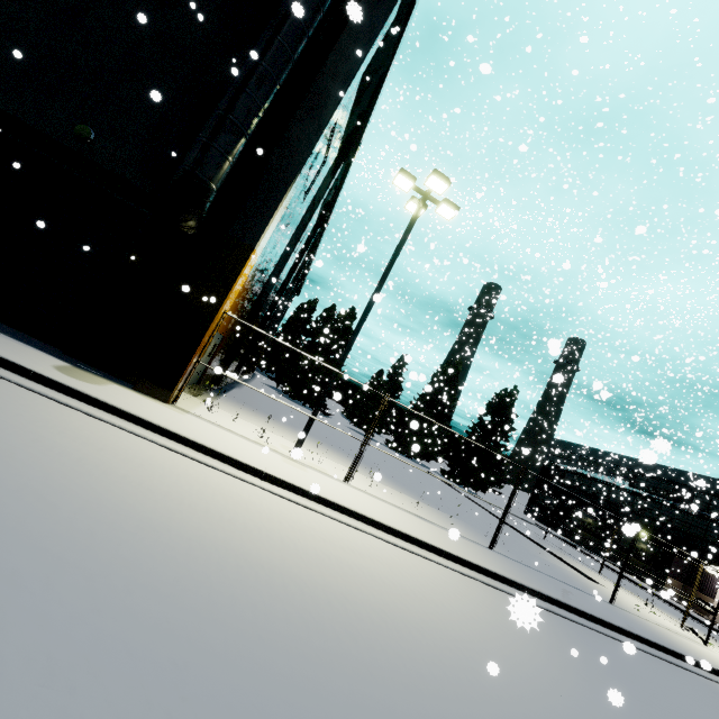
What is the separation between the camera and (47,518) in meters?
3.69

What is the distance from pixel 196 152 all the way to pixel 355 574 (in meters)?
9.72

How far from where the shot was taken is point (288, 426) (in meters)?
18.5

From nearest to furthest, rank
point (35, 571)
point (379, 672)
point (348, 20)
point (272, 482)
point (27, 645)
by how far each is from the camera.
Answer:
point (27, 645) → point (35, 571) → point (379, 672) → point (272, 482) → point (348, 20)

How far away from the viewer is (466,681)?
4512 mm

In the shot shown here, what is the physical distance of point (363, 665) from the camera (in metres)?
3.86

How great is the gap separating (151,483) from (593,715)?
7.40 meters

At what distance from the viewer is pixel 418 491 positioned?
18719mm

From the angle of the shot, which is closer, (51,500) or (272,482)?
(51,500)

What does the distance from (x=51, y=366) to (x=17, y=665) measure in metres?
7.50

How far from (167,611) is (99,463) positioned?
3.05m

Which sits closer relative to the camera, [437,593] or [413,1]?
[437,593]

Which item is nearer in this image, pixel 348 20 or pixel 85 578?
pixel 85 578

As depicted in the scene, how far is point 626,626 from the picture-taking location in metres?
10.7

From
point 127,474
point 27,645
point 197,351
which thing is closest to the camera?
point 27,645

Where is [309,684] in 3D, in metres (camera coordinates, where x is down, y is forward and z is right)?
(2.95, 3.26, -0.45)

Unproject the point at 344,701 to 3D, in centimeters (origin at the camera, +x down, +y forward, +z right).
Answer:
(310, 326, -14)

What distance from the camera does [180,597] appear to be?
3.52 m

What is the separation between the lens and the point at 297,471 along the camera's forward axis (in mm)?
9578

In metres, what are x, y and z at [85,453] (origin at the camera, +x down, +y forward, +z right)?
(1.42, 5.45, -4.14)

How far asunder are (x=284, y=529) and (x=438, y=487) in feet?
73.5

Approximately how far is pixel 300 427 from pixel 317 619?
16.7 m

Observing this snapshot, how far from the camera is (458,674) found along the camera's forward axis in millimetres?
4574
